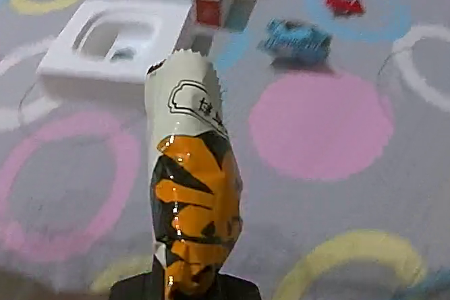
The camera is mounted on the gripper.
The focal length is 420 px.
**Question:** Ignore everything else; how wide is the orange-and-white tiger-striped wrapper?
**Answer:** 20 millimeters

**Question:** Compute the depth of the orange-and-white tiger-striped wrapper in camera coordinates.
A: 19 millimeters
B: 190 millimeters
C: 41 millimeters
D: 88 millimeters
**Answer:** D

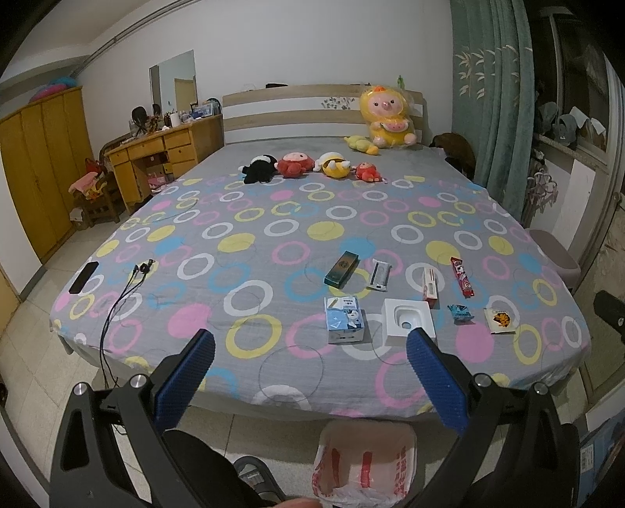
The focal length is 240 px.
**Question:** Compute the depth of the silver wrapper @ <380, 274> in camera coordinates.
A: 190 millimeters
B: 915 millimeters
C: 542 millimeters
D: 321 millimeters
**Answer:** C

